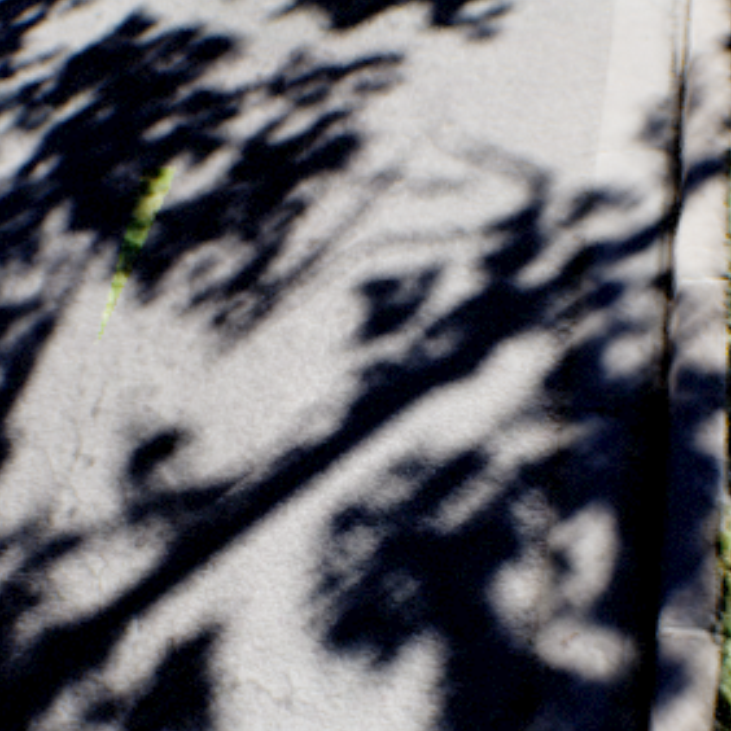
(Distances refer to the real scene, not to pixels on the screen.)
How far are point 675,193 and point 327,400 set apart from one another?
5.44 feet

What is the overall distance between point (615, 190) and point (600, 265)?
0.42 meters

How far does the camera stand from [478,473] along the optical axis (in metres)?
2.93

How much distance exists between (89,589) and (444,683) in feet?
4.45

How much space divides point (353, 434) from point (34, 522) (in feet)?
4.27

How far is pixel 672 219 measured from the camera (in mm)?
3504

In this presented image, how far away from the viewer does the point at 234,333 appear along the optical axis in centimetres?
360

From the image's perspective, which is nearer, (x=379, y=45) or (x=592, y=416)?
(x=592, y=416)

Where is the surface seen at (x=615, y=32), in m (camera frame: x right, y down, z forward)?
(1.18, -1.52, 4.33)

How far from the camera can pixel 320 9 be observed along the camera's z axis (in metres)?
5.02

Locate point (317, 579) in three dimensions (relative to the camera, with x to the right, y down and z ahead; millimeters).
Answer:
(-166, 749, 2776)

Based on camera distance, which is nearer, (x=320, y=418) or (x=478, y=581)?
(x=478, y=581)

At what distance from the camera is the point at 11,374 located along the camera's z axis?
12.2 feet

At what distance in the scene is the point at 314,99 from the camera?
14.8 ft

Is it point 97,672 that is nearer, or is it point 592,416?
point 97,672

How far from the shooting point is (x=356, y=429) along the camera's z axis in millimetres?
3153

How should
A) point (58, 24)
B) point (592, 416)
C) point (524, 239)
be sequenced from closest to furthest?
point (592, 416), point (524, 239), point (58, 24)

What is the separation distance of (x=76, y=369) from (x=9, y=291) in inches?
28.0

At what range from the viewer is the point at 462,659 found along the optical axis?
8.19 feet

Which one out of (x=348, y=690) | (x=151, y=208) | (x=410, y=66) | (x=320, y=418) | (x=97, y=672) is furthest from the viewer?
(x=410, y=66)

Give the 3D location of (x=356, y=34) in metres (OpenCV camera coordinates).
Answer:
(-0.05, -1.68, 4.79)

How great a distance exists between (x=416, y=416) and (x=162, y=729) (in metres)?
1.44

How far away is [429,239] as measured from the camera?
12.2 feet
